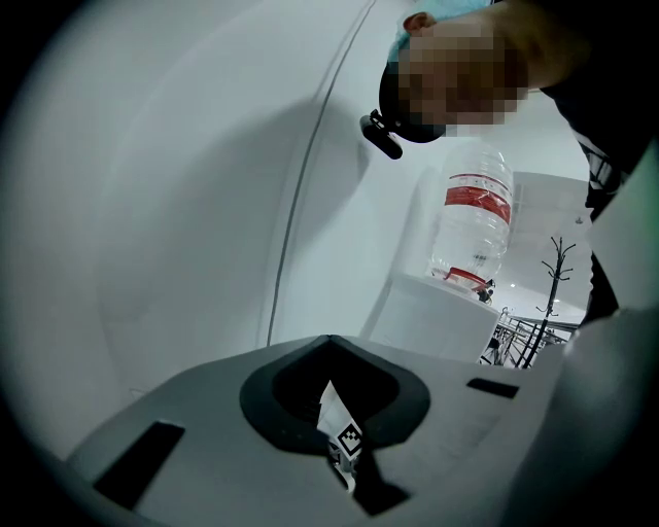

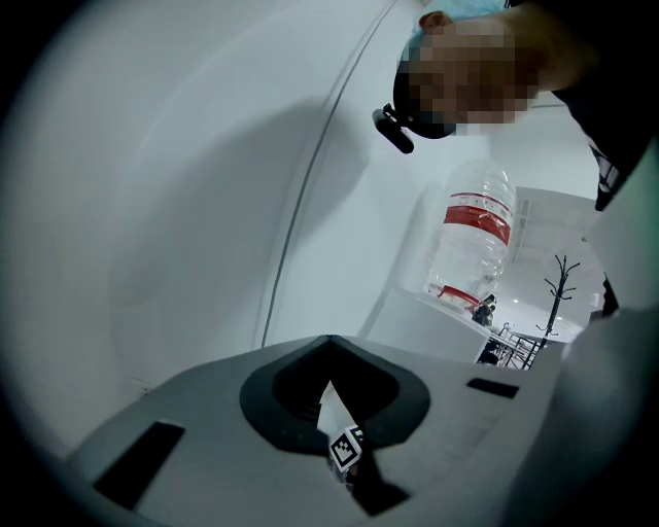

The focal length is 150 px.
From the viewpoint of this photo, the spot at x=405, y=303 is 39.1 cm away.
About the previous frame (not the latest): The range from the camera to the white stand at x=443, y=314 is 30.0 cm.
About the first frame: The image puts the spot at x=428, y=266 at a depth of 48.1 cm.
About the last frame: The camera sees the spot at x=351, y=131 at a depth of 24.4 cm.
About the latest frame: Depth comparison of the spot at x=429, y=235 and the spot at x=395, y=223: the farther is the spot at x=429, y=235.
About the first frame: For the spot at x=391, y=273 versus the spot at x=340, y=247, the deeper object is the spot at x=391, y=273.
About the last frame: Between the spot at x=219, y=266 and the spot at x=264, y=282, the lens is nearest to the spot at x=219, y=266.
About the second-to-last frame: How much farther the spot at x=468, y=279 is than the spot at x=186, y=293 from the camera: 13.8 cm.
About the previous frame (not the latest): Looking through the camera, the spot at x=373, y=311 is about 43.0 cm away.
